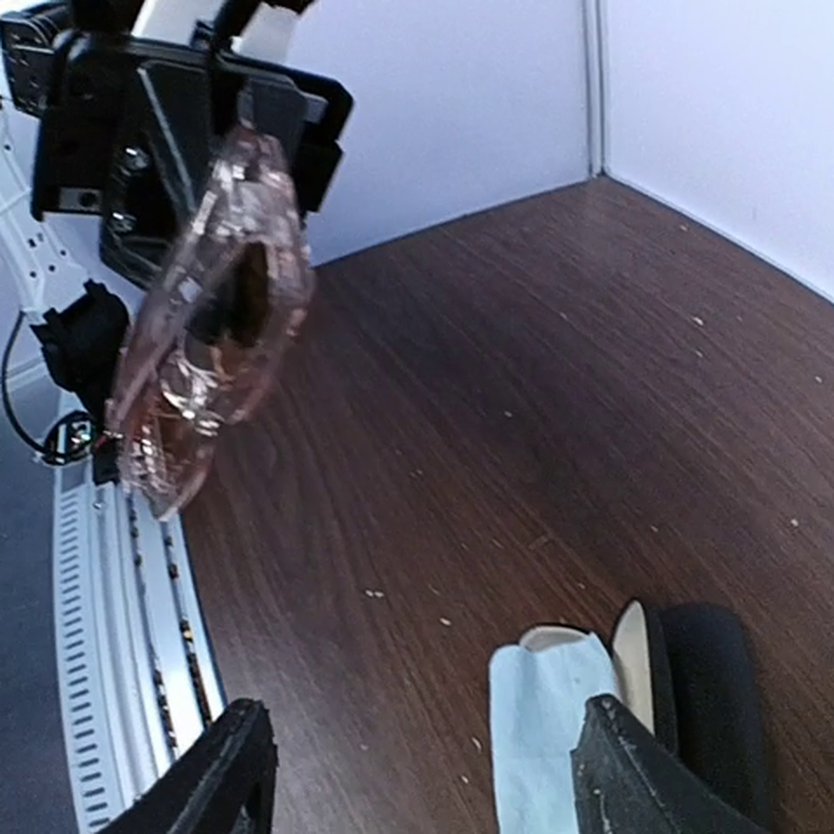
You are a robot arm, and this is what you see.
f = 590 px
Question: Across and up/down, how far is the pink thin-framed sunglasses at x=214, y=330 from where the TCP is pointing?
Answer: left by 4.2 centimeters, then up by 5.7 centimeters

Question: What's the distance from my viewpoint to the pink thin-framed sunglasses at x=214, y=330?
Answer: 11.3 centimeters

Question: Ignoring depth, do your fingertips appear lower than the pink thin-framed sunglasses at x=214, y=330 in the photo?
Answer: yes

